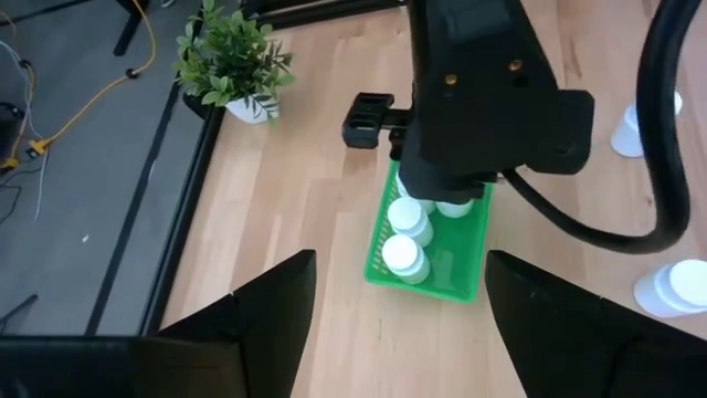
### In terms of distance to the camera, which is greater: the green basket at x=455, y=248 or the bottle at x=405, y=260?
The green basket

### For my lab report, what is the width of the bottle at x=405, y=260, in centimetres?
About 3.7 centimetres

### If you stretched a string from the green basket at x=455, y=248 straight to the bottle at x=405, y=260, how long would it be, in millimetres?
About 88 millimetres

